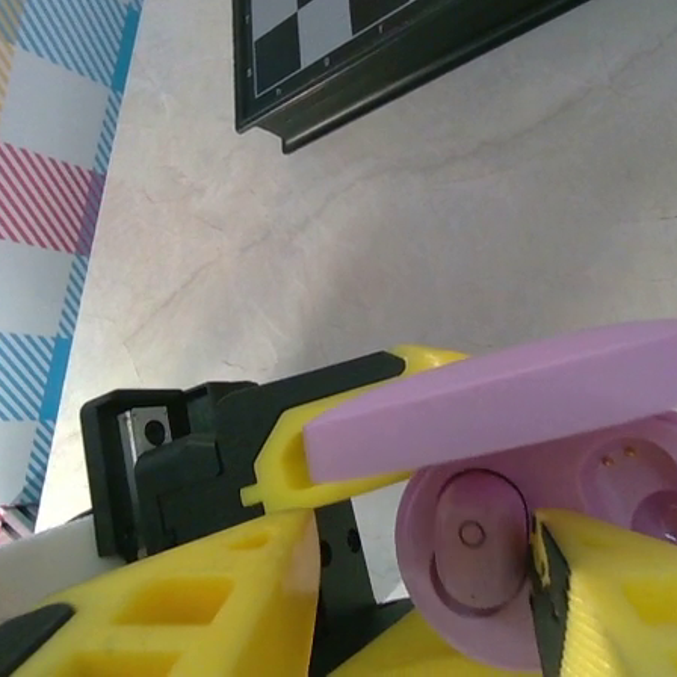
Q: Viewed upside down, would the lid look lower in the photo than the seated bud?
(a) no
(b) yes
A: b
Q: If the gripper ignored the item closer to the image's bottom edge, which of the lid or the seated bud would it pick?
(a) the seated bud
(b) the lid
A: b
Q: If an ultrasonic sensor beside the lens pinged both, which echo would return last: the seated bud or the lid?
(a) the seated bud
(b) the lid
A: a
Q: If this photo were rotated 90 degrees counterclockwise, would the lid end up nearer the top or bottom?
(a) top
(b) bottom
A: a
